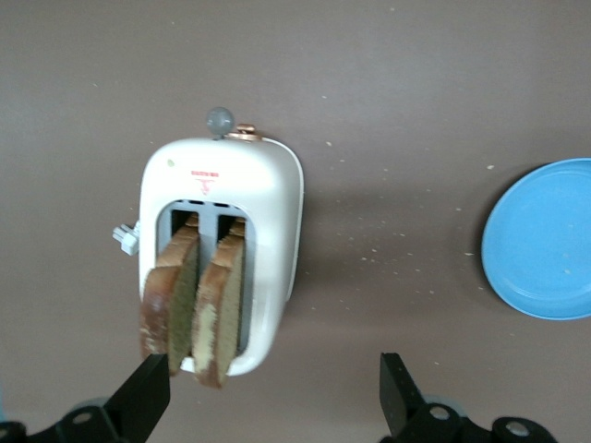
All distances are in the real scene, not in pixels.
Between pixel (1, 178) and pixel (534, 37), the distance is 0.688 m.
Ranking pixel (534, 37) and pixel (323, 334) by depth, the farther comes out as pixel (323, 334).
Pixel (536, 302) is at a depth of 0.449 m.
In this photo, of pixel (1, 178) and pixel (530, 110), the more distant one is pixel (1, 178).
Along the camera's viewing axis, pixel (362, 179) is 0.445 m out.
